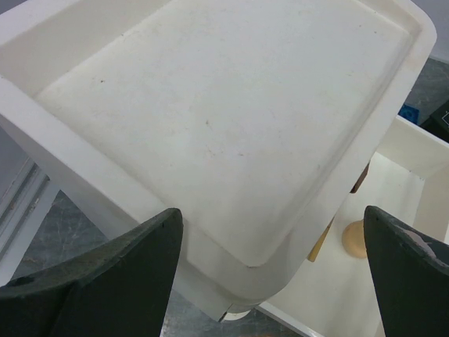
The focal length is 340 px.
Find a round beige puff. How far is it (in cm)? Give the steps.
Position in the image: (352, 234)
Edges: (351, 223), (355, 256)
Size in pixels = sqrt((355 - 351)**2 + (256 - 223)**2) = 33 px
Actual size ~ 3.4 cm
Distance = focal length * actual size / size in pixels = 340 * 3.4 / 33 = 35.0 cm
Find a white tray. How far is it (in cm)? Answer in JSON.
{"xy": [416, 183], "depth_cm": 41.0}
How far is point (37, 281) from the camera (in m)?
0.073
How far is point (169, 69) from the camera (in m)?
0.218
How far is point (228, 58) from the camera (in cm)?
23.2
